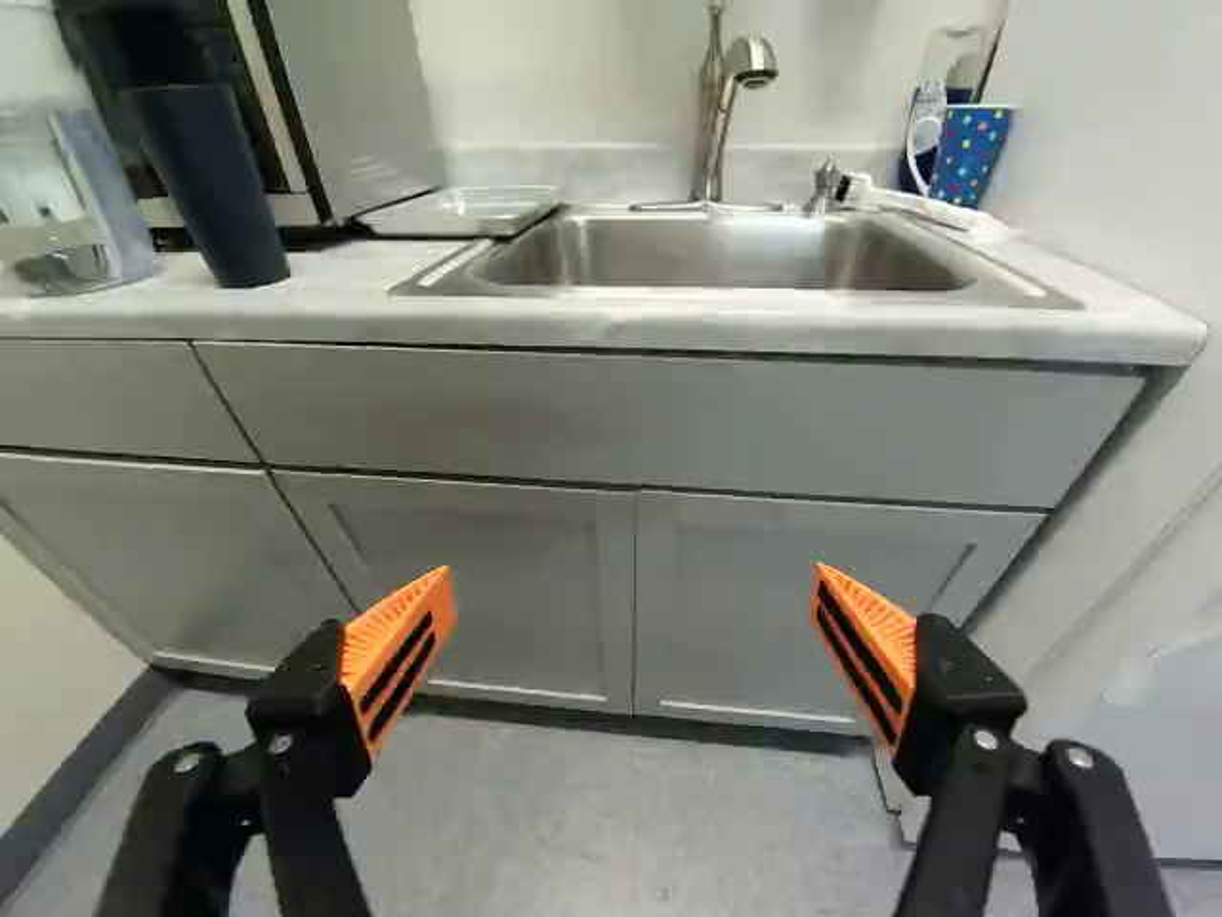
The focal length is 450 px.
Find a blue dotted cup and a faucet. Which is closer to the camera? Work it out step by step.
Blue dotted cup: at (974, 132), depth ≈ 60.8 cm
Faucet: at (749, 67), depth ≈ 51.2 cm
Compare the depths: 51.2 < 60.8
Closer: faucet
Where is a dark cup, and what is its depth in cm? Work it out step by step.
Location: (193, 134)
Edges: (172, 196), (257, 167)
Size in pixels = √((257 - 172)² + (196 - 167)²) = 90 px
Physical size ≈ 7.7 cm
Distance from the camera = focal length × physical size / size in pixels = 450 × 7.7 / 90 = 38.5 cm
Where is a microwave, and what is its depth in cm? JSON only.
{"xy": [325, 75], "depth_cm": 52.8}
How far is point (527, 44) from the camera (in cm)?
74.3
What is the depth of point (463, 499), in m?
0.54
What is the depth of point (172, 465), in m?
0.55
